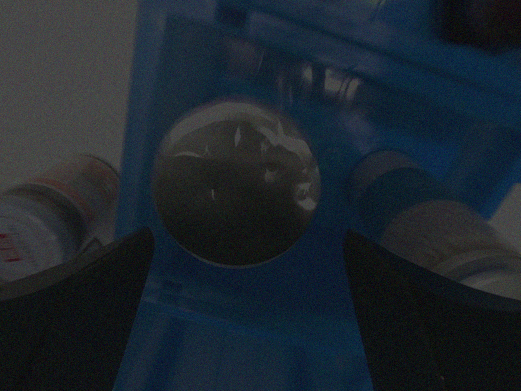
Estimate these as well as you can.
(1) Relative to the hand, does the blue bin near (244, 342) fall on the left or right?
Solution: From what I can see, left.
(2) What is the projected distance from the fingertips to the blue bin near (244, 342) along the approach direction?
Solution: Still 16 mm.
